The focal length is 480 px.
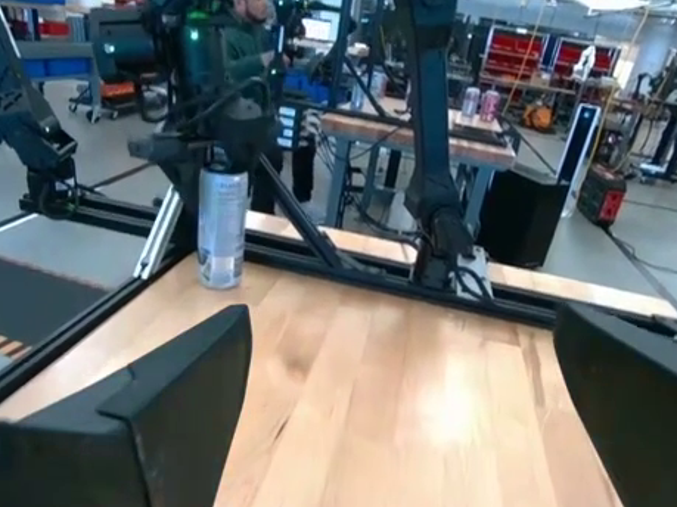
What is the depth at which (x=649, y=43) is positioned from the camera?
426.9 centimetres

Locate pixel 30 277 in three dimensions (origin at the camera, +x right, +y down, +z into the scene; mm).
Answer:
(-1236, 98, 1948)

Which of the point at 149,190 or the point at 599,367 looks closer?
the point at 599,367

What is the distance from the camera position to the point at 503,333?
2.037 ft

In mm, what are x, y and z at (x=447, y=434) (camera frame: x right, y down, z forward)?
(102, 169, 447)

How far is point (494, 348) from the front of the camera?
1.922 ft

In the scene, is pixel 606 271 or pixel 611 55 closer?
pixel 606 271

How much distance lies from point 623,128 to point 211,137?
4982 mm

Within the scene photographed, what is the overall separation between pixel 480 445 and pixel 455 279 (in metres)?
0.285

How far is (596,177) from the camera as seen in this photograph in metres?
3.927

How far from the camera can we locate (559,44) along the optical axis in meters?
4.389

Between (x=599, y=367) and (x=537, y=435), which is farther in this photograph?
(x=537, y=435)

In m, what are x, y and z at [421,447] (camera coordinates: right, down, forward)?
(0.074, 0.174, 0.427)

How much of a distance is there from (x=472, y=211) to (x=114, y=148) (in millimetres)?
2927

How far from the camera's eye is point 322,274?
0.689 m

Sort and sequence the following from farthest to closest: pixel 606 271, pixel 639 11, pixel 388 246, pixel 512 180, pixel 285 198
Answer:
pixel 639 11
pixel 606 271
pixel 512 180
pixel 388 246
pixel 285 198

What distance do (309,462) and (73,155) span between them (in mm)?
617

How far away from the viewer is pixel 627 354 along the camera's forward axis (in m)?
0.080

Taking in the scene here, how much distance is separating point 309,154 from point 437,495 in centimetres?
207.2

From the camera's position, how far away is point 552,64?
174.77 inches

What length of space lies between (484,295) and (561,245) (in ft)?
9.875

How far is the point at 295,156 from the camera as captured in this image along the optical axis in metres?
2.326

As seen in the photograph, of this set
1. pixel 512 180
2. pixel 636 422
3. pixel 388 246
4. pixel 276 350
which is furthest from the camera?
pixel 512 180
